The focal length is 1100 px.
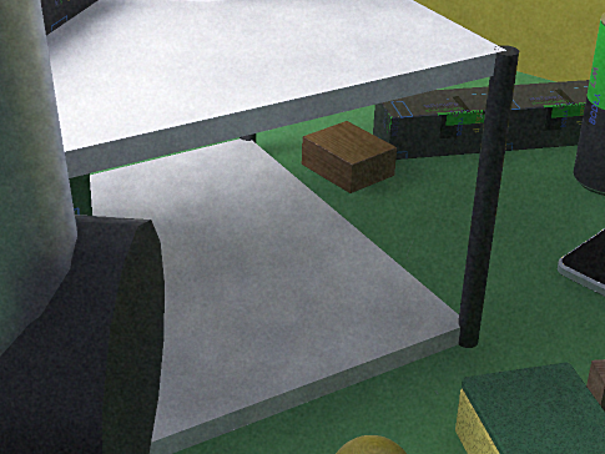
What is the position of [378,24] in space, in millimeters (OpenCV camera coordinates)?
(41, -110, 591)

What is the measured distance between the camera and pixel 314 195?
78.3 cm

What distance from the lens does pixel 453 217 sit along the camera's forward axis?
788 millimetres

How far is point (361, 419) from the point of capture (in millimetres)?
604

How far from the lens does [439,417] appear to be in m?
0.608

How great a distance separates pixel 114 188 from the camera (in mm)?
781

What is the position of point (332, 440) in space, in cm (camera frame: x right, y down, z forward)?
(1.6, 11.4, 58.9)

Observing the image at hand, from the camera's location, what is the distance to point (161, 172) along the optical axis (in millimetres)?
803

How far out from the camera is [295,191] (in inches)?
30.96

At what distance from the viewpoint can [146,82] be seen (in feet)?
1.698

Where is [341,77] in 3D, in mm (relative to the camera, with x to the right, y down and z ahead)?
(19, -72, 530)

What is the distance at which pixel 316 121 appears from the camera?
35.90 inches
